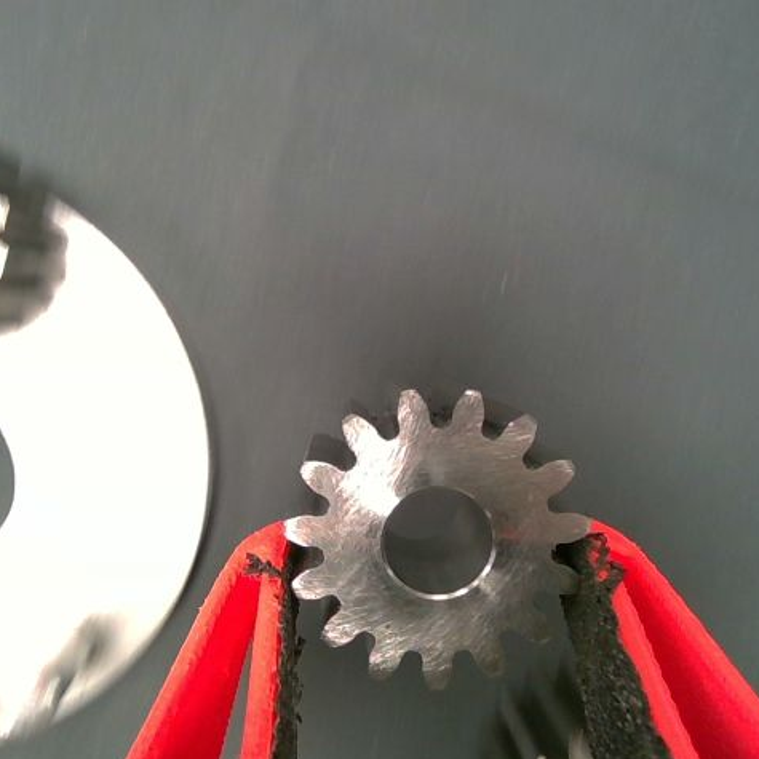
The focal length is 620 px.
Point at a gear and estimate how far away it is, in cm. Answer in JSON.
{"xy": [454, 456], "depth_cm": 8.2}
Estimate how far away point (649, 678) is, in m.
0.066
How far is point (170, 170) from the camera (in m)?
0.139
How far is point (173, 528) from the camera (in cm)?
14.5
